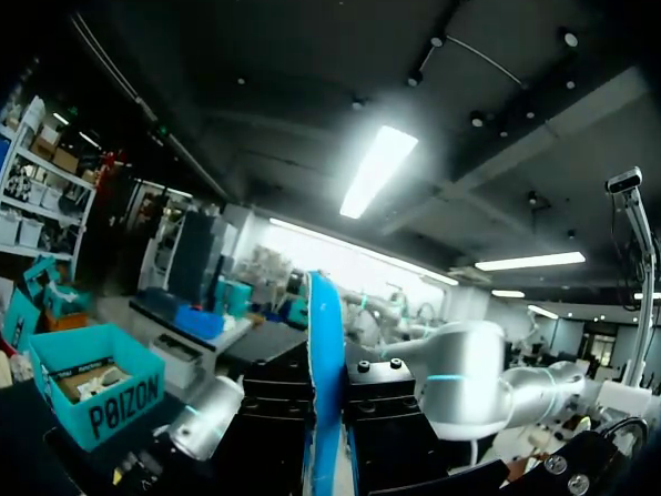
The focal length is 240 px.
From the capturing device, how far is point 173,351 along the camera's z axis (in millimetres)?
1240

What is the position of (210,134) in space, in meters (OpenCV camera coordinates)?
(-1.979, -1.897, 3.195)

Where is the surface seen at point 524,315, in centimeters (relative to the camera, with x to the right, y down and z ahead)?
(560.6, 187.6, 484.6)

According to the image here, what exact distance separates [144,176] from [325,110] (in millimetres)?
3447

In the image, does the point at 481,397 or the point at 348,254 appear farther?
the point at 348,254

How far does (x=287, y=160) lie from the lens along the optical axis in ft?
11.929

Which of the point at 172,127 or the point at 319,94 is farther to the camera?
the point at 172,127

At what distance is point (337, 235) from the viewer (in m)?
4.896

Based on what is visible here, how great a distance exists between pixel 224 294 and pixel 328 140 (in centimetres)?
225.0

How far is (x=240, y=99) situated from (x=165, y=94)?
103.3 cm

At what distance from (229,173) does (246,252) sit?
175.9cm

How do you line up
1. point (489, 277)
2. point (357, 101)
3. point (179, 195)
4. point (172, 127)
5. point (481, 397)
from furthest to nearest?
point (489, 277)
point (179, 195)
point (172, 127)
point (357, 101)
point (481, 397)

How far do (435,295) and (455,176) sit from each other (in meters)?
3.434

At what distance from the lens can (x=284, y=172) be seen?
4.045 meters

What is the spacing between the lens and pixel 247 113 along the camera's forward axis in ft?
8.892

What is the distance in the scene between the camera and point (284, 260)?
15.757 feet

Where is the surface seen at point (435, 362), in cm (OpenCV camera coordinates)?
(15.1, 16.2, 28.3)

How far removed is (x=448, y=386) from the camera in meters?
0.241

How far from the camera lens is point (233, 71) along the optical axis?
1981mm

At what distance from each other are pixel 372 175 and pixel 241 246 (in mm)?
3627

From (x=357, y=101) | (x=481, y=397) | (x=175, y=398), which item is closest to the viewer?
(x=481, y=397)

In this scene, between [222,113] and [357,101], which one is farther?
[222,113]

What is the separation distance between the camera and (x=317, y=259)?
4995mm
